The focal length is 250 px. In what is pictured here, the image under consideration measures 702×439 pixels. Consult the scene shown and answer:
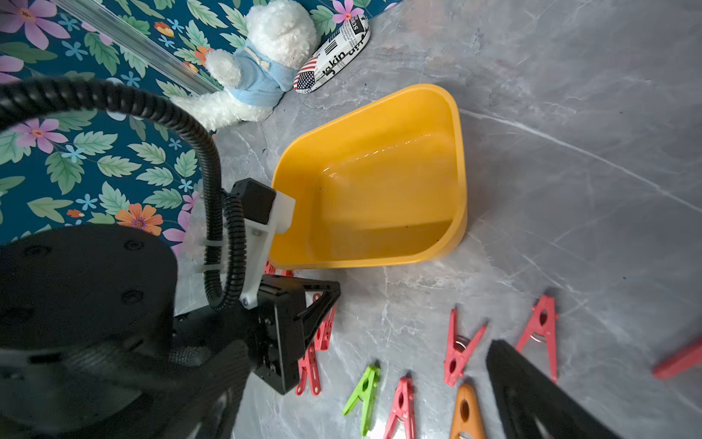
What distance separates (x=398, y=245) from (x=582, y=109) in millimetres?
202

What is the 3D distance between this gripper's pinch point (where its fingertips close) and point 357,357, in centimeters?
19.4

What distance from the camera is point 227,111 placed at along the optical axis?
47.1 cm

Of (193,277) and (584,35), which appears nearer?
(584,35)

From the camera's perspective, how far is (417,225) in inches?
10.47

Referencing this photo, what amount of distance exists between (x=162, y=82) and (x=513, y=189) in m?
0.802

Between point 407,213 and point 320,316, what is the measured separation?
0.444 feet

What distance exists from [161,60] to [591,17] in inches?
31.95

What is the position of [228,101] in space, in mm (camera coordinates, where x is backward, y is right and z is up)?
(-464, -249, 198)

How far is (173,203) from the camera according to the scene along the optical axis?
2.098ft

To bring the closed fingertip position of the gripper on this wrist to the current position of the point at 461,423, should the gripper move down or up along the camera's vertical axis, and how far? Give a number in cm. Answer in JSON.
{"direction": "down", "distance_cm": 10.0}

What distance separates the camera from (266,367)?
179 millimetres

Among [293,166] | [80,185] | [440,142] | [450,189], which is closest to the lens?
[450,189]

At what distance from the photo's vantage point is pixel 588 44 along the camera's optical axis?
22.8cm

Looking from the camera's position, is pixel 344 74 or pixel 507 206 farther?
pixel 344 74

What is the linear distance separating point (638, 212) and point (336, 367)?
29.7cm

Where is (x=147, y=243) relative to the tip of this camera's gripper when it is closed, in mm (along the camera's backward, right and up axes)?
(-9, -91, 39)

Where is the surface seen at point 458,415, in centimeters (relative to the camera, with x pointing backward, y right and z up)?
(-19.3, 7.7, -14.7)

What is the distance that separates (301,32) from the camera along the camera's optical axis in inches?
16.48

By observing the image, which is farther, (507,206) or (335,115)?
(335,115)

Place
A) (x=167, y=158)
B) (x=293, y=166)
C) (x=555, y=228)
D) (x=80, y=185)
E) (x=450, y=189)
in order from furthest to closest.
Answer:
(x=167, y=158)
(x=80, y=185)
(x=293, y=166)
(x=450, y=189)
(x=555, y=228)

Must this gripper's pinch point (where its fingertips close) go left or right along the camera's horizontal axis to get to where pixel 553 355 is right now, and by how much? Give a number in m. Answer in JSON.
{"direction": "right", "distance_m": 0.141}

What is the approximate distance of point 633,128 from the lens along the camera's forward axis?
0.637ft

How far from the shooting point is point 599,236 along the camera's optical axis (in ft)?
0.615

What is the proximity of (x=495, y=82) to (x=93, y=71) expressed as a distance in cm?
77.6

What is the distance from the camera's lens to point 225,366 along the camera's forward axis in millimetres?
87

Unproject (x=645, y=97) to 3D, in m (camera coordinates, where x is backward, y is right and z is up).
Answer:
(-0.195, 0.228, 0.087)
